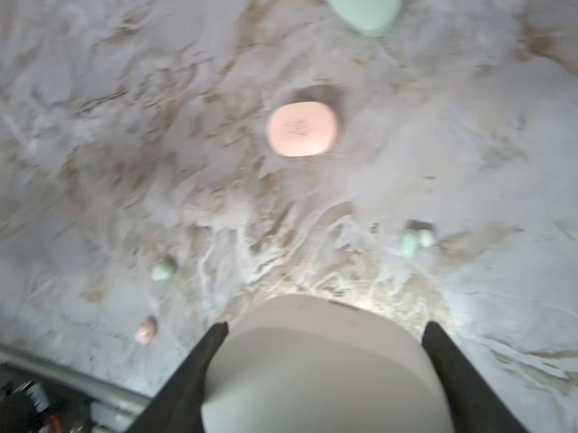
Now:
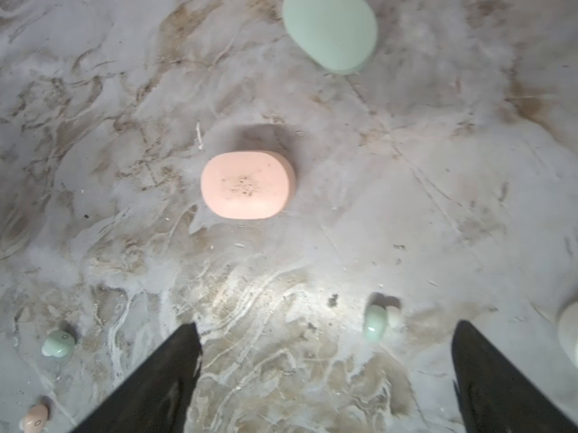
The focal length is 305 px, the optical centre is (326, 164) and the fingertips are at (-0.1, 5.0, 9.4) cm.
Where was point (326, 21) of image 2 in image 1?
out of view
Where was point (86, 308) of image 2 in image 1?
[183, 243]
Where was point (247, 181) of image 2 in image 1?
[302, 124]
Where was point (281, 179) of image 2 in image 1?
[329, 122]
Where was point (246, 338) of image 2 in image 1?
[303, 263]
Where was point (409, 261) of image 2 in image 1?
[439, 190]
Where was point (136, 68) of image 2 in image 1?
[220, 53]
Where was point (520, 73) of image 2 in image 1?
[530, 16]
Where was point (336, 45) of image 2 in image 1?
[367, 11]
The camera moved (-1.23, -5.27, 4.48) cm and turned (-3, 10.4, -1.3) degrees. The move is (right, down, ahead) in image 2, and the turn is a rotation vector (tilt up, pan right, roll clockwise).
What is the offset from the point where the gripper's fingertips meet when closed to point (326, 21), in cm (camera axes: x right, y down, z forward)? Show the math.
Same point in image 1: out of view, so can't triangulate
Estimated depth ≈ 17.3 cm
Right of the camera ≈ 0.0 cm
Down from the camera ≈ -7.7 cm
From the fingertips = (right, down, depth) − fingertips = (0.0, -7.7, 17.3) − (-0.1, 5.0, 9.4) = (0.1, -12.7, 7.9) cm
Is that point where the fingertips would close? no
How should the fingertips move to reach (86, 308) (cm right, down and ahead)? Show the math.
Same point in image 1: (183, 243)
Lens distortion: small
Corrected for the turn = (183, 243) rotated by (3, -10.4, 1.3) degrees = (109, 230)
Shift in y = 230 − 308 = -78 px
Pixels from centre = 230 − 164 = 66 px
Depth = (focal length × move down − pixels from centre × move ahead) ÷ shift = (305 × (-5.27) − 66 × 4.48) ÷ (-78) = (-1607.35 − 295.68) ÷ (-78) = -1903.03 ÷ (-78) = 24.4 cm
Right of the camera ≈ -19.2 cm
Down from the camera ≈ 10.8 cm
From the fingertips = (right, down, depth) − fingertips = (-19.2, 10.8, 24.4) − (-0.1, 5.0, 9.4) = (-19.1, 5.8, 15.0) cm
Is that point where the fingertips would close? no
